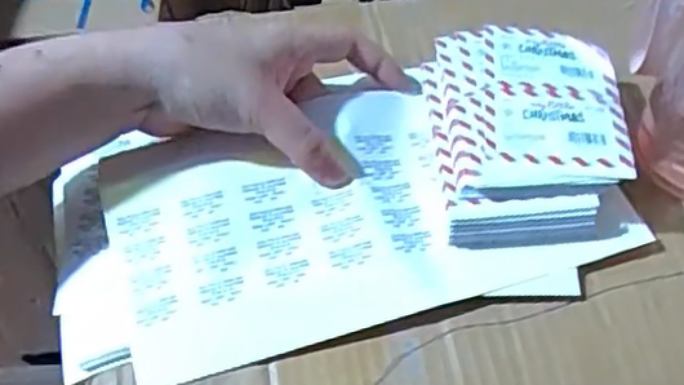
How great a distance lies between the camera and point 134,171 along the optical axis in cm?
42.6

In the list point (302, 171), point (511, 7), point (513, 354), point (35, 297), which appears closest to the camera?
point (513, 354)

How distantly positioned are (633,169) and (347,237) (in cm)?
14.3

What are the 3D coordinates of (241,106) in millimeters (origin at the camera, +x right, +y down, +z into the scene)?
(-50, -43, 397)

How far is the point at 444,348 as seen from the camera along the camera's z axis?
38.6 centimetres

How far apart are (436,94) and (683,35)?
12.8 centimetres

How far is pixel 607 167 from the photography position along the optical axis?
0.388 metres

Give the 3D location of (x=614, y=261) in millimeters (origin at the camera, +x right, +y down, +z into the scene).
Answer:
(137, 35, 401)

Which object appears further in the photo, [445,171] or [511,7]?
[511,7]

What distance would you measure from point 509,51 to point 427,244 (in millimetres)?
120

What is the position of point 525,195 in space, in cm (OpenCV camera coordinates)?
(9.0, 0.2, 39.2)

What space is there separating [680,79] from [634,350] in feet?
0.472

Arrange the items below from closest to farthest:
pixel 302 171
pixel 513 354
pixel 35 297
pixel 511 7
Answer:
pixel 513 354 → pixel 302 171 → pixel 511 7 → pixel 35 297

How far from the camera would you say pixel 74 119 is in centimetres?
38.5

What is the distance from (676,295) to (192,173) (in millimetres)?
253

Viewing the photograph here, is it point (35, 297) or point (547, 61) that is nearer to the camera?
point (547, 61)

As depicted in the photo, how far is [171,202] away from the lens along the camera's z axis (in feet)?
1.361

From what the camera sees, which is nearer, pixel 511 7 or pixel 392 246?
pixel 392 246

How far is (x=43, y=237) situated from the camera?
0.685m

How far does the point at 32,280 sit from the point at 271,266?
1.367 feet

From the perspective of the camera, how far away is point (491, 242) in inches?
15.78

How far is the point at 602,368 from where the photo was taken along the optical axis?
0.378 meters

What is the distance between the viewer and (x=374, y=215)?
41.4cm
